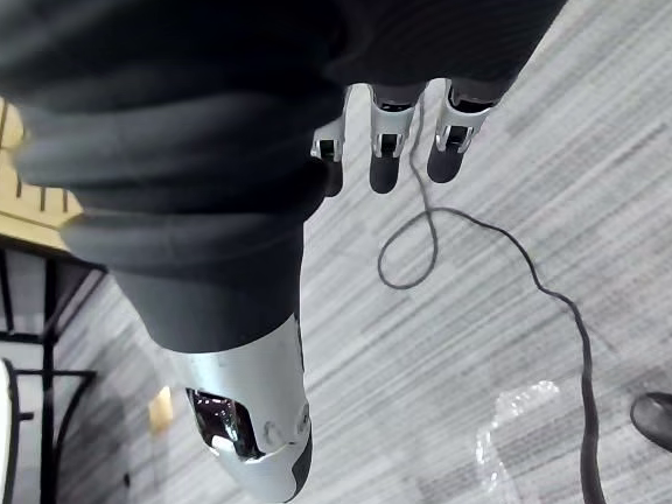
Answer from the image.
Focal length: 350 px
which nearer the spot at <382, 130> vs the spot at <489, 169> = the spot at <382, 130>
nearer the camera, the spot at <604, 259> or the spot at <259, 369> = the spot at <259, 369>
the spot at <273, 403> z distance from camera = 8.1 cm
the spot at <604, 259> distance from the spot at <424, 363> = 36.4 cm
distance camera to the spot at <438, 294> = 73.3 cm
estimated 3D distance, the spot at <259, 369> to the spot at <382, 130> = 13.8 cm
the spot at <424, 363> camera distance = 71.1 cm
